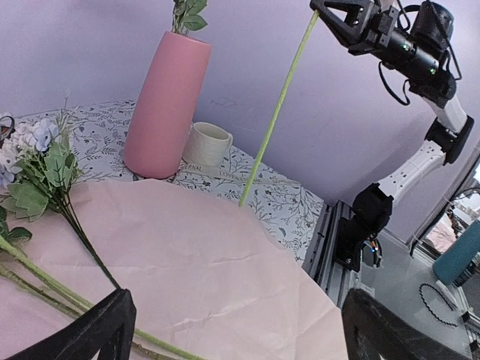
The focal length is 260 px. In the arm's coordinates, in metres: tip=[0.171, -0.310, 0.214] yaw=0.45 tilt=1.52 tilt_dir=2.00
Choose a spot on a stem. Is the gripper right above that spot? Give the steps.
Stem: at (313, 19)
Where the gripper would land: below the image
Offset right in the image ≈ 0.040 m
Offset up in the image ≈ 0.296 m
Image right, in the arm's axes = (cos(yaw), sin(yaw)) = (cos(0.45), sin(0.45)) = (0.900, 0.435)
Image up, in the arm's axes = (-sin(yaw), cos(yaw)) = (-0.435, 0.900)
Move = offset right · image right + offset up · image up = 0.040 · (0.900, 0.435) + 0.296 · (-0.435, 0.900) = (-0.093, 0.284) m
Target = tip + move = (0.171, -0.310) + (-0.093, 0.284) = (0.078, -0.026) m
Length of the move = √((-0.093)² + 0.284²) = 0.299 m
Lined up (within 0.02 m)? 0.299 ≥ 0.02, so no
